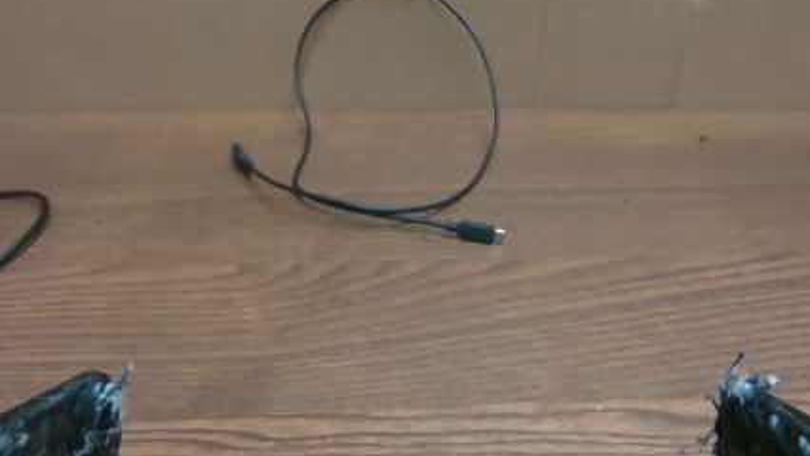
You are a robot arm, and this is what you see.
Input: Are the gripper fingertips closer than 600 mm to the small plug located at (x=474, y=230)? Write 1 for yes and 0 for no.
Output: 1
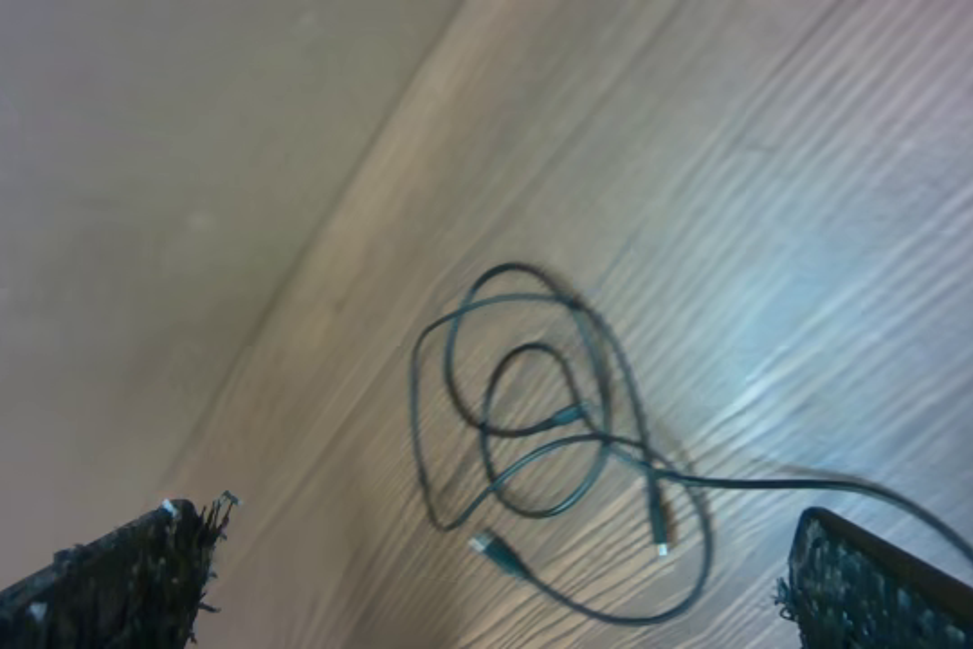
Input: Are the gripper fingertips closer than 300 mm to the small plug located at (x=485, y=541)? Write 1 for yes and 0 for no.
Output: 0
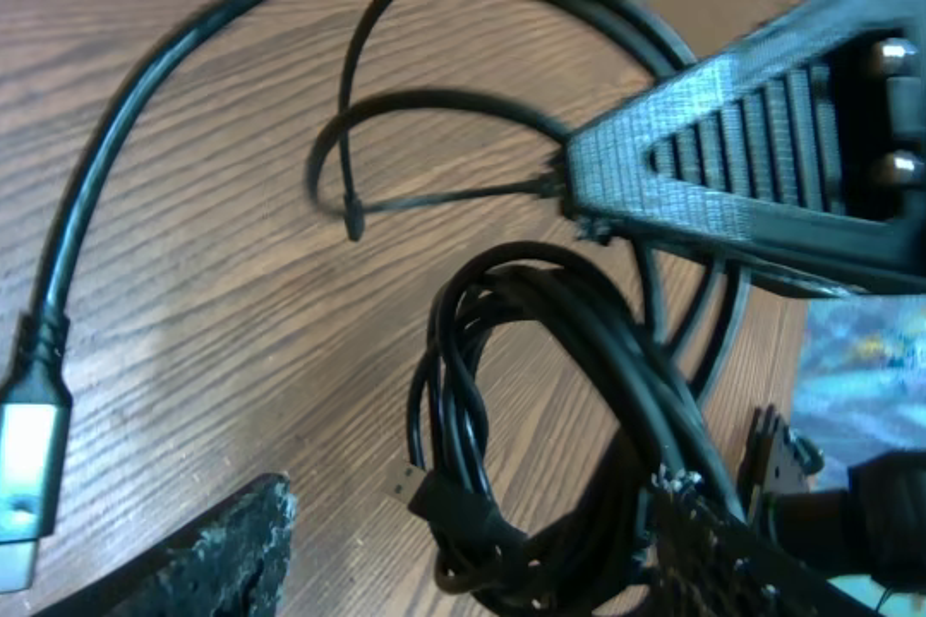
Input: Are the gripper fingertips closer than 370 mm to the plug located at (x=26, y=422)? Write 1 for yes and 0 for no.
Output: 1
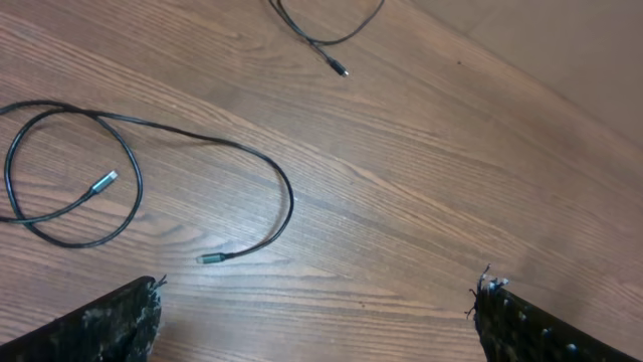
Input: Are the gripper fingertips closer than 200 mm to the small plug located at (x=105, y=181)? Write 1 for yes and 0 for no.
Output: 0
